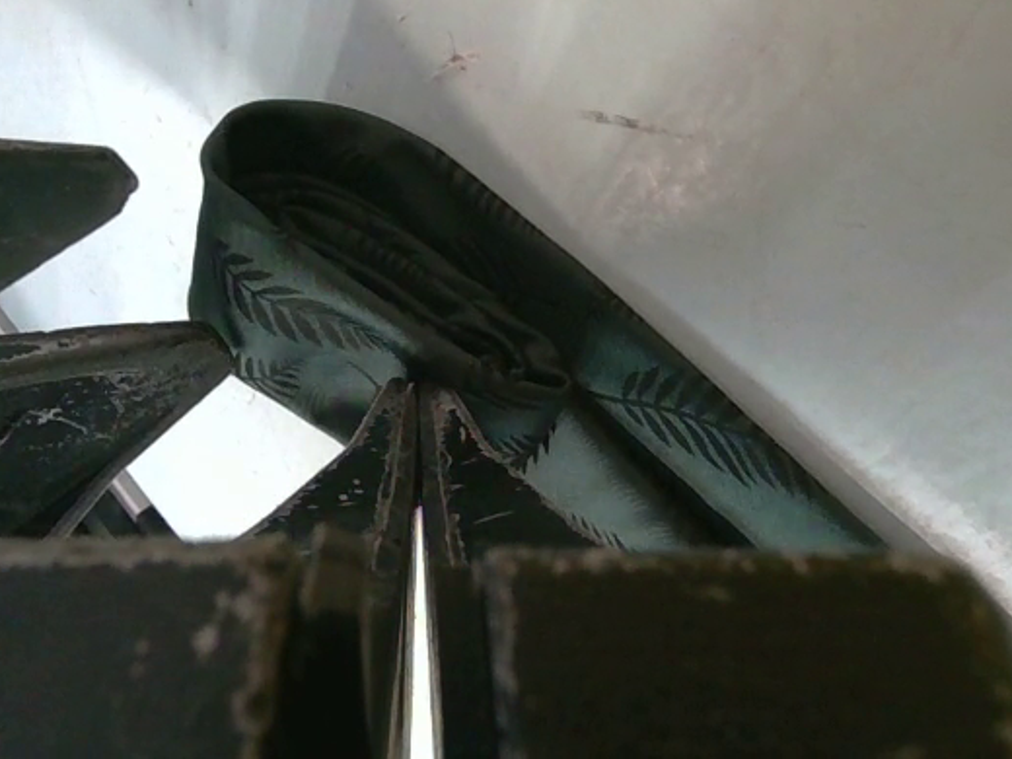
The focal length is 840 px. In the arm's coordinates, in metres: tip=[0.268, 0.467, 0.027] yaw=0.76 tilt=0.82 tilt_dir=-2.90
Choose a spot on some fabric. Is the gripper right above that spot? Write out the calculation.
Fabric: at (376, 277)
Going straight down, the gripper lands at: (485, 350)
Error right in the image ~ -0.008 m
Error up in the image ~ 0.021 m
Image right, in the arm's axes = (cos(yaw), sin(yaw)) = (cos(0.76), sin(0.76)) = (0.725, 0.689)
Image up, in the arm's axes = (-sin(yaw), cos(yaw)) = (-0.689, 0.725)
Move = error right * image right + error up * image up = -0.008 * (0.725, 0.689) + 0.021 * (-0.689, 0.725) = (-0.020, 0.010) m
New position = tip + move = (0.268, 0.467) + (-0.020, 0.010) = (0.248, 0.477) m
Length of the move = sqrt((-0.020)**2 + 0.010**2) = 0.022 m
Lined up (within 0.02 m)? 0.022 >= 0.02, so no
